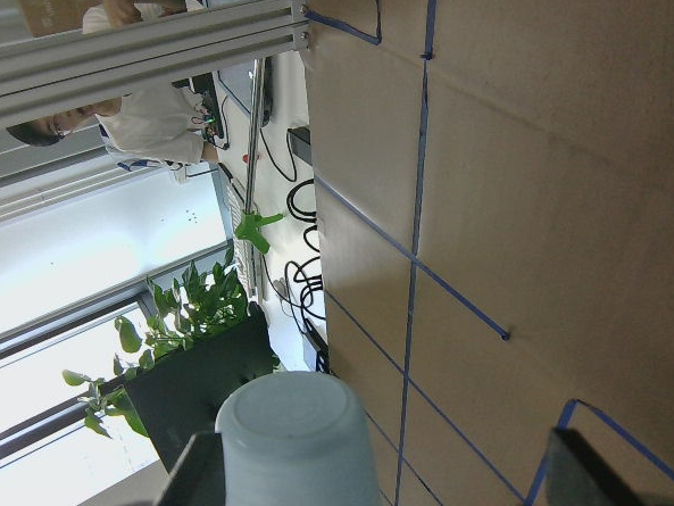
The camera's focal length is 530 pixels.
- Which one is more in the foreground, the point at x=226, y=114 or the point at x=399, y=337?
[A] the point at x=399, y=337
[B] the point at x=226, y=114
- A
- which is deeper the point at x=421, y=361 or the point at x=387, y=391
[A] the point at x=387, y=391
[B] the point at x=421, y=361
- A
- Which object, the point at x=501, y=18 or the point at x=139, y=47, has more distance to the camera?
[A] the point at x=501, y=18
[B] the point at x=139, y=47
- B
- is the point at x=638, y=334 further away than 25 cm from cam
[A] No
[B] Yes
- B
